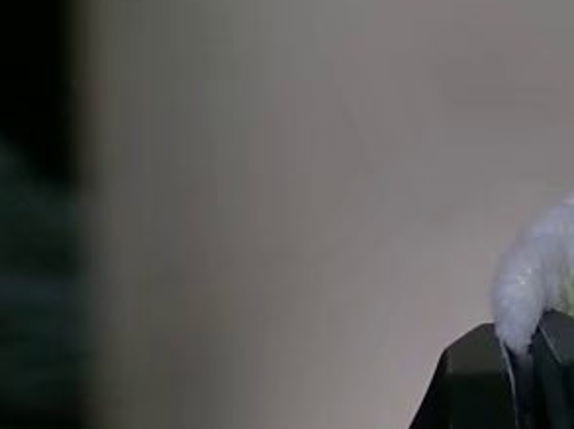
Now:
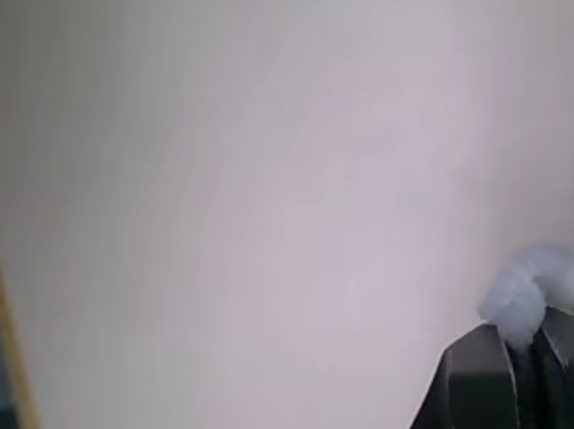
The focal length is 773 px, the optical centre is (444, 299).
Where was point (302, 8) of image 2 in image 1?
out of view
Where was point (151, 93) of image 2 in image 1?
out of view
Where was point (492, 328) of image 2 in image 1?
on the gripper
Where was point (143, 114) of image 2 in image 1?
out of view
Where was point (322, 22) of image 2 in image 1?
out of view
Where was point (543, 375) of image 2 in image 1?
on the gripper
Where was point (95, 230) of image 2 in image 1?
out of view
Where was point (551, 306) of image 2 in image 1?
on the gripper
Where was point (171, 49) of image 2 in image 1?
out of view
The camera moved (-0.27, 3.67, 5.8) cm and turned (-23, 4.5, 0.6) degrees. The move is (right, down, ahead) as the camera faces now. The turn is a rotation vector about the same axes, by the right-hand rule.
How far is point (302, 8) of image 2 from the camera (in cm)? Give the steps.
Match in image 1: out of view, so can't triangulate
Depth by eye ≈ 15.9 cm
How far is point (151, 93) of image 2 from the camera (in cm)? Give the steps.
Match in image 1: out of view, so can't triangulate
Depth by eye ≈ 15.6 cm
